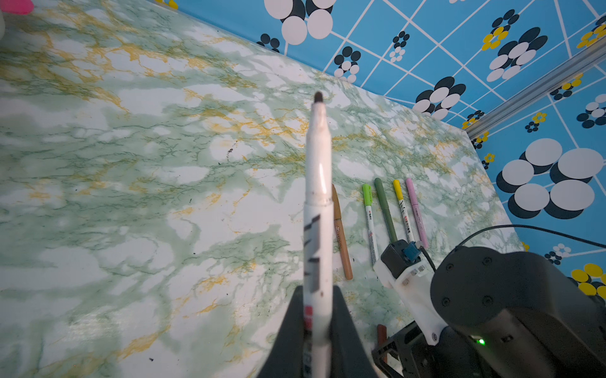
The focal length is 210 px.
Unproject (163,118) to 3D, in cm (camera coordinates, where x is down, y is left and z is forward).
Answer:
(-7.1, 20.5, 28.4)

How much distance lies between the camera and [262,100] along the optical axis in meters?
0.378

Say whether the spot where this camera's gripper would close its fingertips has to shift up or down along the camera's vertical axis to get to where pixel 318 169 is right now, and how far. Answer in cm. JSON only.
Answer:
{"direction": "up", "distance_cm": 5.3}

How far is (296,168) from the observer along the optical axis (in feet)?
1.147

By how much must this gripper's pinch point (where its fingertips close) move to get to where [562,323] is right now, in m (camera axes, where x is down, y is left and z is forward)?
(0.022, -0.128, 0.016)

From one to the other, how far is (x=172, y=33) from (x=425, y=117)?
65.3 centimetres

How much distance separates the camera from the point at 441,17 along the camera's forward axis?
47.2cm

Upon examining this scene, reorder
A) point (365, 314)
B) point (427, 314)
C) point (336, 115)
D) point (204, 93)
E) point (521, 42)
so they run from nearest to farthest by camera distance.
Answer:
1. point (427, 314)
2. point (365, 314)
3. point (204, 93)
4. point (336, 115)
5. point (521, 42)

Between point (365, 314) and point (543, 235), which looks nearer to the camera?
point (365, 314)

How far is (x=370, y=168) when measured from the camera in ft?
1.422

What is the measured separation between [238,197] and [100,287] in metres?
0.146

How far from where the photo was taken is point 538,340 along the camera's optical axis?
4.82 inches

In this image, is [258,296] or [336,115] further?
[336,115]

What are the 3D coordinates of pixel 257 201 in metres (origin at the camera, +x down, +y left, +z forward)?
(0.034, 0.081, 0.294)

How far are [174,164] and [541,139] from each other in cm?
93.6

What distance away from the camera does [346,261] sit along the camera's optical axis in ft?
1.008

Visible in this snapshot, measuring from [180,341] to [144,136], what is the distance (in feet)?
0.719

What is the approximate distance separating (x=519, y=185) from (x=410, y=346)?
2.394ft

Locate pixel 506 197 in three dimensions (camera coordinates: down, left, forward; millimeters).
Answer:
(68, -613, 685)

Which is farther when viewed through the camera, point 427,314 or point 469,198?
point 469,198

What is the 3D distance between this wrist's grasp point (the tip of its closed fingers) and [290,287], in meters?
0.192

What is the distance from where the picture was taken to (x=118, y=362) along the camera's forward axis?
17.8cm

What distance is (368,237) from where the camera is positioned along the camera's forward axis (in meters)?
0.356

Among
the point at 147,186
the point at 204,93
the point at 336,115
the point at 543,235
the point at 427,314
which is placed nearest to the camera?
the point at 427,314

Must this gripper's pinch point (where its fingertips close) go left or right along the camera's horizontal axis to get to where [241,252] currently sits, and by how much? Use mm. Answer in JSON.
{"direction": "left", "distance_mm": 90}

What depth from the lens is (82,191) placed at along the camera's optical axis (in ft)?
0.702

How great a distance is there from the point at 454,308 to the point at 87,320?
0.290 meters
